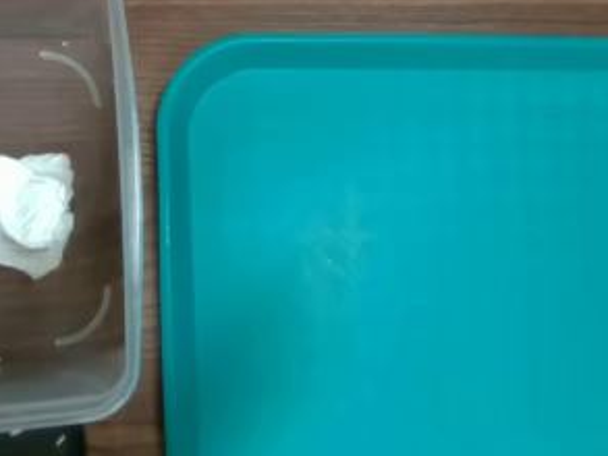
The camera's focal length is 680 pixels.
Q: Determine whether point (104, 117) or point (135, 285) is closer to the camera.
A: point (135, 285)
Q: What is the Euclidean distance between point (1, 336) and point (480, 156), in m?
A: 0.264 m
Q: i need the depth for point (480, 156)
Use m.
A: 0.368 m
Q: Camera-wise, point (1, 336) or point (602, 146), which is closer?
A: point (1, 336)
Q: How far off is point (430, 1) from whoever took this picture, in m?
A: 0.373 m
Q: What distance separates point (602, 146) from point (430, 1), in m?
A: 0.125 m
